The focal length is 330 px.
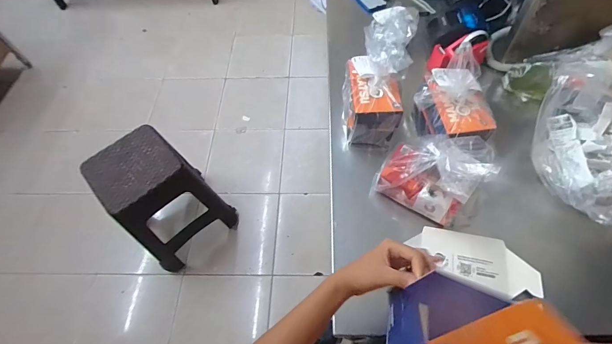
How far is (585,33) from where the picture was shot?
82.3cm

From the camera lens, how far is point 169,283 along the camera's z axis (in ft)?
4.961

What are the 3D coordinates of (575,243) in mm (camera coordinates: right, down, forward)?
(727, 191, 870)

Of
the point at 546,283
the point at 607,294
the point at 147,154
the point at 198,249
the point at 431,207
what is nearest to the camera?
the point at 431,207

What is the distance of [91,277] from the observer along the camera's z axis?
1.546 m

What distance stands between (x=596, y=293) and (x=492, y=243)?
414 mm

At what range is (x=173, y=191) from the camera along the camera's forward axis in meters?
1.241

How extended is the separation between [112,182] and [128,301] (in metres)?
0.636

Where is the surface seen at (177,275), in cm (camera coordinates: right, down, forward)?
(-56.2, 44.9, 149.2)

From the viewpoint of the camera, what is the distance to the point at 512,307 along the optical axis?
0.296 meters

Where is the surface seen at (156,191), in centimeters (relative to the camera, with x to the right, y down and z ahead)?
(-51.3, 6.7, 117.4)

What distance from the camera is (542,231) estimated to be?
910 millimetres

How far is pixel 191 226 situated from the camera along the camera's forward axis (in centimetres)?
145.8

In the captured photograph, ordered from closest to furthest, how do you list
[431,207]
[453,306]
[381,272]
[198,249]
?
[453,306], [381,272], [431,207], [198,249]

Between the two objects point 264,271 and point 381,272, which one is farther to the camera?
point 264,271

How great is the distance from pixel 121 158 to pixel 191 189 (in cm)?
25.7

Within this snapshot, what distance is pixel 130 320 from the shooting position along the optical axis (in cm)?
150.9

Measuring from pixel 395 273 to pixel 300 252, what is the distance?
1126 mm

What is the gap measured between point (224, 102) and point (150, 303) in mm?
1077

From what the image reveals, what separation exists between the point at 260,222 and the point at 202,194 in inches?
13.52

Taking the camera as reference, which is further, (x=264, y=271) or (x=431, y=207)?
(x=264, y=271)

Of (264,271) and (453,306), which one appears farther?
(264,271)

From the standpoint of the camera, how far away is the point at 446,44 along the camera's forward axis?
955mm
